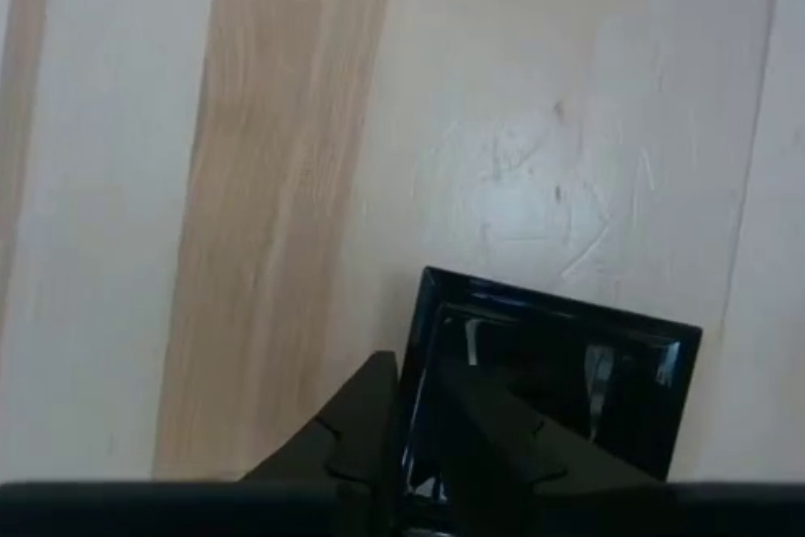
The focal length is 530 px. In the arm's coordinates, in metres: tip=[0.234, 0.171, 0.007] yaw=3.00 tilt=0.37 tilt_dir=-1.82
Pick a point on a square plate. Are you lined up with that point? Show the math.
Square plate: pixel (557, 386)
Where the gripper would land: (406, 364)
Error right in the image ~ 0.028 m
Error up in the image ~ -0.002 m
Image right, in the arm's axes = (cos(yaw), sin(yaw)) = (cos(3.00), sin(3.00)) = (-0.990, 0.141)
Image up, in the arm's axes = (-sin(yaw), cos(yaw)) = (-0.141, -0.990)
Move = error right * image right + error up * image up = 0.028 * (-0.990, 0.141) + (-0.002) * (-0.141, -0.990) = (-0.027, 0.006) m
New position = tip + move = (0.234, 0.171) + (-0.027, 0.006) = (0.207, 0.177) m
Length of the move = sqrt((-0.027)**2 + 0.006**2) = 0.028 m
Lined up (within 0.02 m)? 0.028 >= 0.02, so no
